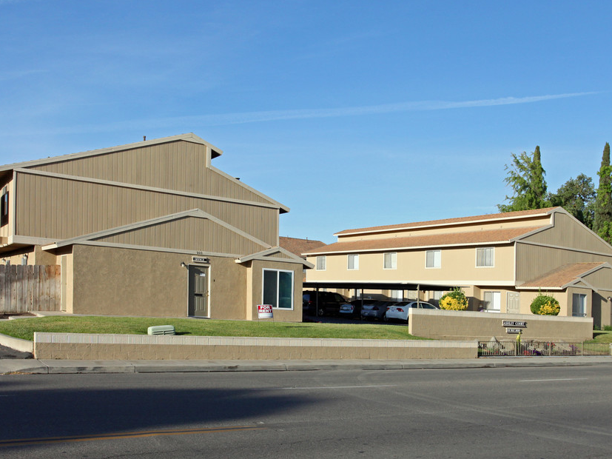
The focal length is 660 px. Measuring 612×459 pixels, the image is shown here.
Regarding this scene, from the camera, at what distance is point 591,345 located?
3194 cm

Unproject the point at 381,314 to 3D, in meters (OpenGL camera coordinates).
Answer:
(4.58, -5.14, -40.12)

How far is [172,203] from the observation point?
32.1 meters

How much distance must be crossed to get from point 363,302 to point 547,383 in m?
23.8

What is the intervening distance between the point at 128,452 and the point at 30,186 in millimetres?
21917

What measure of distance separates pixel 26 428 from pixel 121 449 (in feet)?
5.76

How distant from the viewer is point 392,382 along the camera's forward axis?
1633 cm

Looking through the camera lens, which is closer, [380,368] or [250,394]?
[250,394]

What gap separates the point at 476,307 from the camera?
43.9 m

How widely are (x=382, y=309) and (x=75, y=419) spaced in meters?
31.8

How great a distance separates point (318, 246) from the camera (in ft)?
226

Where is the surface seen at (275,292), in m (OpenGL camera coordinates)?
(-1.37, -2.86, -29.92)

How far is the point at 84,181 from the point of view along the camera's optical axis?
28.8 meters

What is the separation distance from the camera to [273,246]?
35.4 m

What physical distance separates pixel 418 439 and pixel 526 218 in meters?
39.6

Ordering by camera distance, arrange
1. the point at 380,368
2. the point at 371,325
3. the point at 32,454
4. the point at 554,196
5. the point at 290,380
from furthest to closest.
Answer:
the point at 554,196
the point at 371,325
the point at 380,368
the point at 290,380
the point at 32,454

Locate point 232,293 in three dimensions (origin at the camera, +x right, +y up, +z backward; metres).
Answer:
(-3.22, -2.82, -29.11)

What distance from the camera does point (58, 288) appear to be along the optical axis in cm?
2538

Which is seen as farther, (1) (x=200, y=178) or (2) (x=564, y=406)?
(1) (x=200, y=178)

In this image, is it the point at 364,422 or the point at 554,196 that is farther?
the point at 554,196

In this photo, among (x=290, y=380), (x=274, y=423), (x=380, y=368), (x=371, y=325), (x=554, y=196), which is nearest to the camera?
(x=274, y=423)

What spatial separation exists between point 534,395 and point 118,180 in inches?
840

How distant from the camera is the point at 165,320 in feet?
72.2
